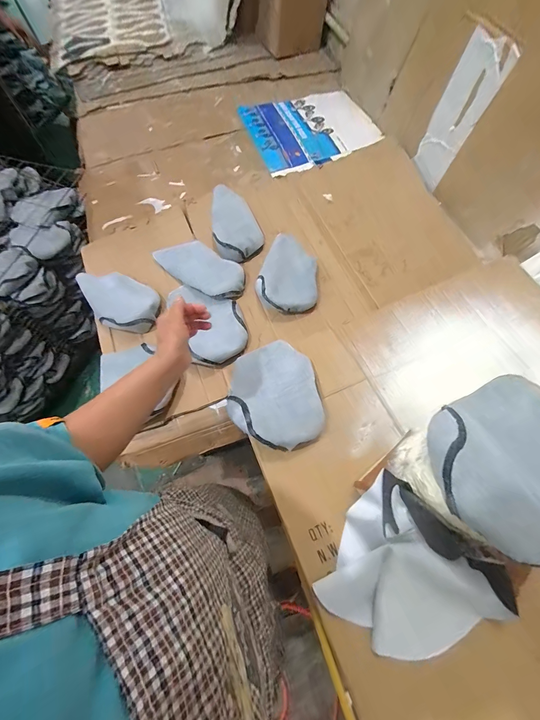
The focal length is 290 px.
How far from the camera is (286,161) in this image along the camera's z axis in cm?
107.4

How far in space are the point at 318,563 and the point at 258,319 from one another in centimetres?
57.5

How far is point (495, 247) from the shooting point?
0.869 m

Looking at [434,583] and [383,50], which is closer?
[434,583]

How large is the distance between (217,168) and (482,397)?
1181 millimetres

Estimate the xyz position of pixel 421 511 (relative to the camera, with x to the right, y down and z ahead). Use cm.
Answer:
(23.4, 23.4, 44.5)

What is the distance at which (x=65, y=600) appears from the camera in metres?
0.166

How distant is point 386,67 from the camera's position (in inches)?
41.22

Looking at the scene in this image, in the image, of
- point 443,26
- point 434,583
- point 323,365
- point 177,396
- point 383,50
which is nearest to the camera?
point 434,583

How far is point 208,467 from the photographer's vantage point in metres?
1.276

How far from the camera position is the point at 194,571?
9.61 inches

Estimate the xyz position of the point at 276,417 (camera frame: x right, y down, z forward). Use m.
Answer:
(0.012, 0.115, 0.577)

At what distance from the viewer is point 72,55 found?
1.413 m

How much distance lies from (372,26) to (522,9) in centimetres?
53.7

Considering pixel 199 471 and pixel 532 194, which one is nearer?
pixel 532 194

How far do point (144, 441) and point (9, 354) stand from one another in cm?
86.2

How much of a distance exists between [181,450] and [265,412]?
11.57 inches

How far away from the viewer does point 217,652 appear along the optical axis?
0.217 metres

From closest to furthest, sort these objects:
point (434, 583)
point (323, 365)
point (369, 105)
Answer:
1. point (434, 583)
2. point (323, 365)
3. point (369, 105)

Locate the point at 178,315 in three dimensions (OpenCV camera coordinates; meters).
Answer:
(-0.146, -0.072, 0.461)

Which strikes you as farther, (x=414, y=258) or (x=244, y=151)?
(x=244, y=151)

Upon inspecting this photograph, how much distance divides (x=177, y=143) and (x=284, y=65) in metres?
0.707

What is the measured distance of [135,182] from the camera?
3.594 feet
